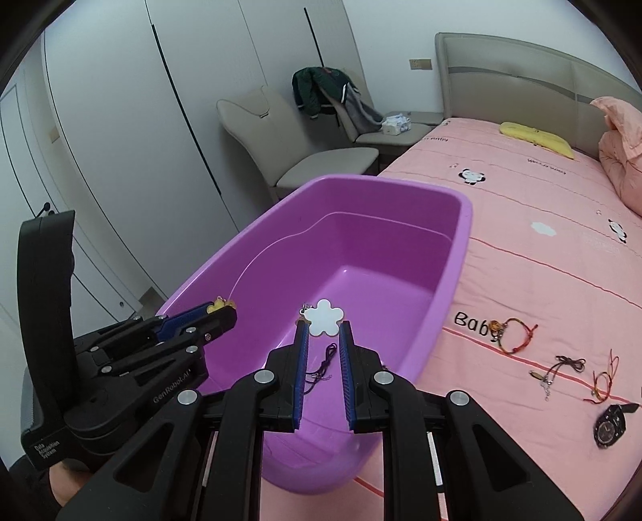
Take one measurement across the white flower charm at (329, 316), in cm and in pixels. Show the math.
Real span ≈ 1.8 cm
Edge pixels: (310, 323), (343, 312)
Span in pixels = √((343 - 310)² + (323 - 312)²) = 35 px
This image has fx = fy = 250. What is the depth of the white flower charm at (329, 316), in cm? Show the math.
Distance = focal length · real span / span in pixels = 250 · 1.8 / 35 = 12.9 cm
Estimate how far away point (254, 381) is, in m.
0.07
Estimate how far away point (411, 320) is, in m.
0.36
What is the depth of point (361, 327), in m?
0.38
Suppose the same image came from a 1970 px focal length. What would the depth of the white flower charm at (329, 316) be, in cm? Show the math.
Distance = focal length · real span / span in pixels = 1970 · 1.8 / 35 = 101.3 cm
